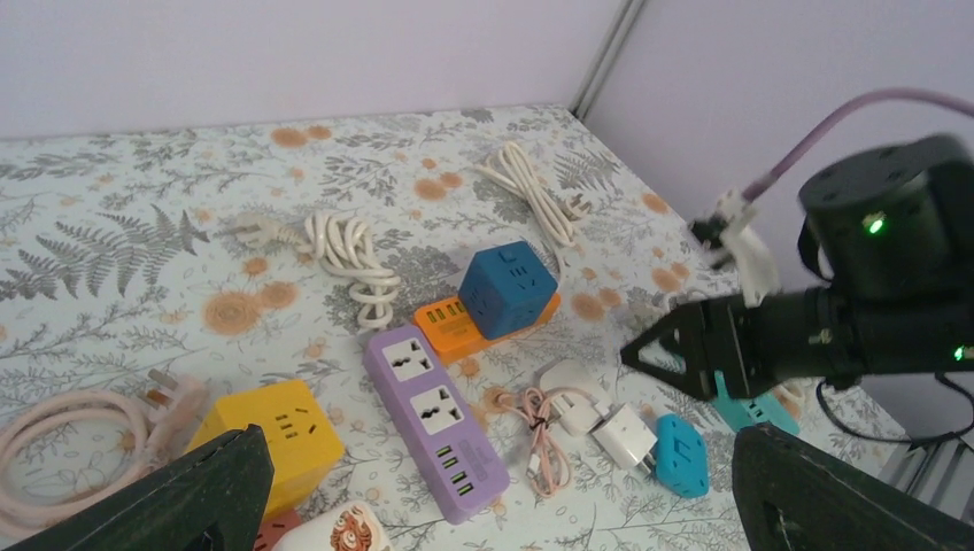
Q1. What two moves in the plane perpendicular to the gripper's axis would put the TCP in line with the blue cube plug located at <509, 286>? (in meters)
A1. Right by 0.011 meters, down by 0.116 meters.

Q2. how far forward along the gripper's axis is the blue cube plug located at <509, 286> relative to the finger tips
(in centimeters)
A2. About 30.6 centimeters.

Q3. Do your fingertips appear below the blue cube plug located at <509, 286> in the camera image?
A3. Yes.

